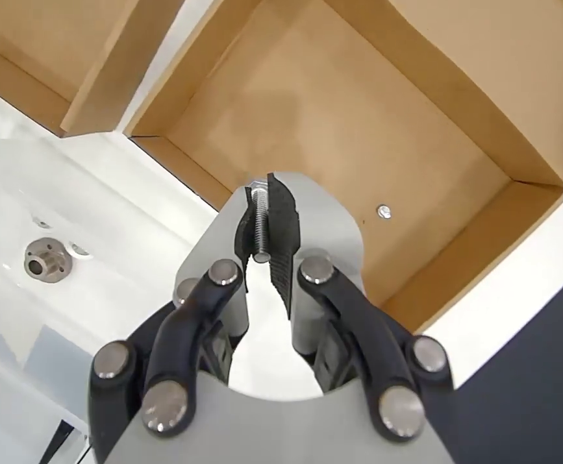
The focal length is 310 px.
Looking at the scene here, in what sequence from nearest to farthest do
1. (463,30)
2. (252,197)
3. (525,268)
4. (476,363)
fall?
(252,197) → (463,30) → (525,268) → (476,363)

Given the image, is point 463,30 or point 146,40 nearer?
point 463,30

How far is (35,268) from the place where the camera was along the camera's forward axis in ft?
1.203

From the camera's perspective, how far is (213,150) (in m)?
0.317

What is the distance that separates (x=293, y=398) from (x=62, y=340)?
0.292 meters

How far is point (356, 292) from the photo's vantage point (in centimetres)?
8.4

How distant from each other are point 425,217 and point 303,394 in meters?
0.271

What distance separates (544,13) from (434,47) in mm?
171

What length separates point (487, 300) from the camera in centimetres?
35.7

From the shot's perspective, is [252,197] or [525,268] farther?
[525,268]

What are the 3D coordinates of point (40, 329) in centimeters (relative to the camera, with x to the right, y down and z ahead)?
(-28.6, 11.5, 37.6)

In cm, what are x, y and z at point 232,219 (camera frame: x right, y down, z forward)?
(-1.9, -0.4, 11.2)

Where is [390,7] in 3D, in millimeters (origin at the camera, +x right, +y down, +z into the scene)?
(82, -170, 212)

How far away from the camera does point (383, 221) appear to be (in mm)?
331

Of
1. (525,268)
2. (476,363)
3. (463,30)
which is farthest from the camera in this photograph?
(476,363)

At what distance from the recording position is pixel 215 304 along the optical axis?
0.272ft

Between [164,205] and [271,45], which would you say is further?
[164,205]

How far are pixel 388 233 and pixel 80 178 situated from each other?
344 millimetres

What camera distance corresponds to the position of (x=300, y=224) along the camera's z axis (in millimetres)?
102

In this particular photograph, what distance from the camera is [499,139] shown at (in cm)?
26.1

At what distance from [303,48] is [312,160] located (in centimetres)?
11.0

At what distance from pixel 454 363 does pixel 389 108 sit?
320mm

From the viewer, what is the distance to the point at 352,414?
60 millimetres
